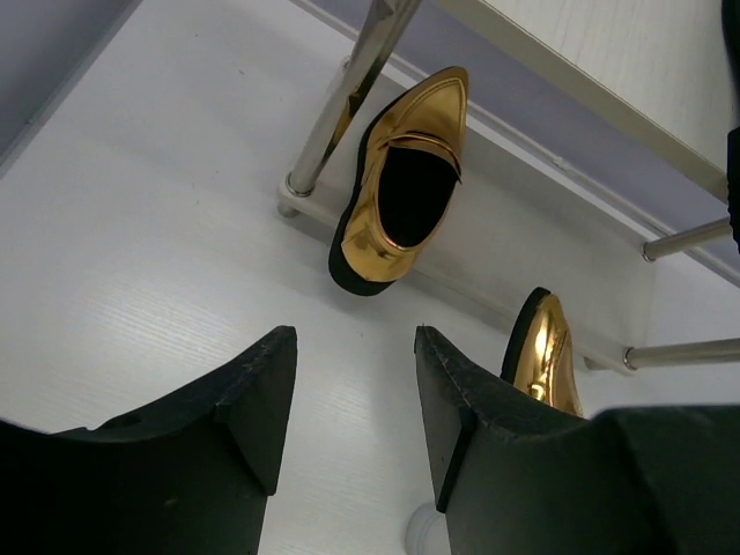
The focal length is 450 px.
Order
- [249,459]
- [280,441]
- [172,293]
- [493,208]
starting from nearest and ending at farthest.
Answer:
1. [249,459]
2. [280,441]
3. [172,293]
4. [493,208]

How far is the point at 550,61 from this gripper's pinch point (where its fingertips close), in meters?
0.173

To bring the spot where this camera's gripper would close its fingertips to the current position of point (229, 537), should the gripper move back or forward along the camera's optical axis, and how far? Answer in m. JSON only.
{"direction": "back", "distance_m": 0.067}

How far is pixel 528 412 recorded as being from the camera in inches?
2.99

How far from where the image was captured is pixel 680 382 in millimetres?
680

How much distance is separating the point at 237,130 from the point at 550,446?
540 millimetres

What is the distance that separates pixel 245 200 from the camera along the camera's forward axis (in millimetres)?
503

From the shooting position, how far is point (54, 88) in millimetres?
459

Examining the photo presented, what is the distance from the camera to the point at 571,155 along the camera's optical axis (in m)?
0.678

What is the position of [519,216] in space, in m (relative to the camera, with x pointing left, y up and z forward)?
(-0.180, 0.082, 0.554)

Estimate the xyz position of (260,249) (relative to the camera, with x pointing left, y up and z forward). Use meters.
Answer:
(0.123, 0.038, 0.497)

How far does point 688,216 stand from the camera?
2.345 feet

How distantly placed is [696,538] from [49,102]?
586 mm

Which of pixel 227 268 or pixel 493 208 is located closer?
pixel 227 268

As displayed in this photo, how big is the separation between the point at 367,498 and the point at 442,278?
24.9 cm

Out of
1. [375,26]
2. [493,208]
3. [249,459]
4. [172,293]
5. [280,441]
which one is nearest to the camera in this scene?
[249,459]

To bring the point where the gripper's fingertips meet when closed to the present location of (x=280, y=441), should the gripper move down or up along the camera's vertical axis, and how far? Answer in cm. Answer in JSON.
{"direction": "down", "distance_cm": 2.7}

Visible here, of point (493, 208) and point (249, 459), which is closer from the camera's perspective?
point (249, 459)

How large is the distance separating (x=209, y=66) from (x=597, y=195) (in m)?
0.589

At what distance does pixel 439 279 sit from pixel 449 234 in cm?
5.4

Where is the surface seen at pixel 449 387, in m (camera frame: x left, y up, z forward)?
(-0.015, -0.021, 0.090)

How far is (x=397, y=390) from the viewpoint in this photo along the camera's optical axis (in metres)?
0.517

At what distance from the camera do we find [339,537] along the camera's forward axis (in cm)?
46.0

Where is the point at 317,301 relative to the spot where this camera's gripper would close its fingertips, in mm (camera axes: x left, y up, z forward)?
(57, -3, 357)

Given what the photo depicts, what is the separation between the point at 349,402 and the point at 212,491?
0.432m

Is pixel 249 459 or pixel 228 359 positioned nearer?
pixel 249 459

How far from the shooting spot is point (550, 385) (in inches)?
14.71
